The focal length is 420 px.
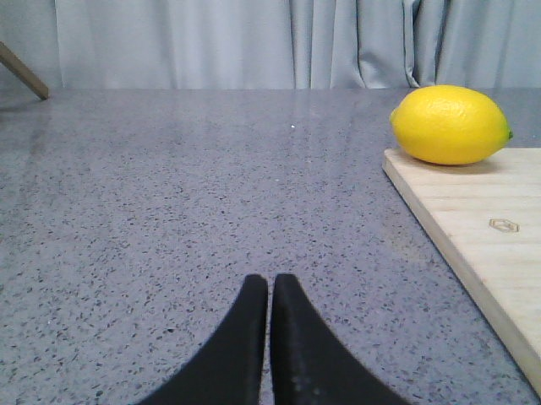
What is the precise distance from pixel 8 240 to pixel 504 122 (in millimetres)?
366

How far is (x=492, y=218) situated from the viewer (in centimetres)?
27.4

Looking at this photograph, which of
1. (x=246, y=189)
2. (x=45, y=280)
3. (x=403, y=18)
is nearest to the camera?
(x=45, y=280)

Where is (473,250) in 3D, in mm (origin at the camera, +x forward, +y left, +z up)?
(240, -116, -37)

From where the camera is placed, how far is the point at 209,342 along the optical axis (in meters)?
0.08

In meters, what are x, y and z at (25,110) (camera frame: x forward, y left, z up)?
(0.573, 0.334, 0.103)

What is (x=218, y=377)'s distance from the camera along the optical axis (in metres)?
0.07

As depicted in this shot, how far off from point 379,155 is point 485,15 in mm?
418

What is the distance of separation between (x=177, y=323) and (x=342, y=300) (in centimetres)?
8.9

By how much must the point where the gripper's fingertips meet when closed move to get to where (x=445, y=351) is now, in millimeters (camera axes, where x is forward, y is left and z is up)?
(82, -82, -45)

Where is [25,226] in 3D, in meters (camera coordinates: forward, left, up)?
(0.300, 0.174, -0.029)

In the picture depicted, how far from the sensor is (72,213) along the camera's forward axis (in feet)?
1.04

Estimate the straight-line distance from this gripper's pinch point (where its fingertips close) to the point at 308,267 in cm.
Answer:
14.3

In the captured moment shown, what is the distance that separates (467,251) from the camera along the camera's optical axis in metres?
0.24

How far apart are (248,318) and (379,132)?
1.431 ft

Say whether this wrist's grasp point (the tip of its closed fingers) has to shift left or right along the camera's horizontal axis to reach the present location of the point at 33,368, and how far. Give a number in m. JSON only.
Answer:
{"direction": "left", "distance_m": 0.107}

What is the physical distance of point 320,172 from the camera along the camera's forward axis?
387 millimetres

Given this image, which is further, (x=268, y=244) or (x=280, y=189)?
(x=280, y=189)

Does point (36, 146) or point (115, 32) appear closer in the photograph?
point (36, 146)

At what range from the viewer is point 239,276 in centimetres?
24.9

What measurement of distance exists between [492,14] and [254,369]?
768mm

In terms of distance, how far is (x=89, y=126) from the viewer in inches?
20.04

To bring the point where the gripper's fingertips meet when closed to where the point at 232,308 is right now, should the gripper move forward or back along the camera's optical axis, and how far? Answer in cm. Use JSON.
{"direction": "back", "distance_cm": 2.4}

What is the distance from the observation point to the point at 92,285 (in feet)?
0.79

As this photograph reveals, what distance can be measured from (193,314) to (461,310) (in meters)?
0.14

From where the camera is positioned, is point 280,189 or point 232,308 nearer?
point 232,308

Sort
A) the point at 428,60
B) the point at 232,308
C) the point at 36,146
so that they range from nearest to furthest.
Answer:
the point at 232,308, the point at 36,146, the point at 428,60
